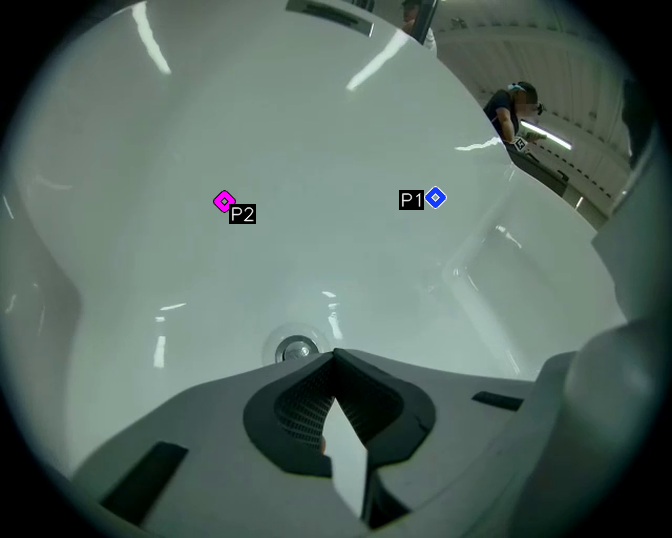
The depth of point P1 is 40.3 cm.
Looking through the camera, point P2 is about 38.1 cm away.
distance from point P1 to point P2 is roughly 61.8 cm
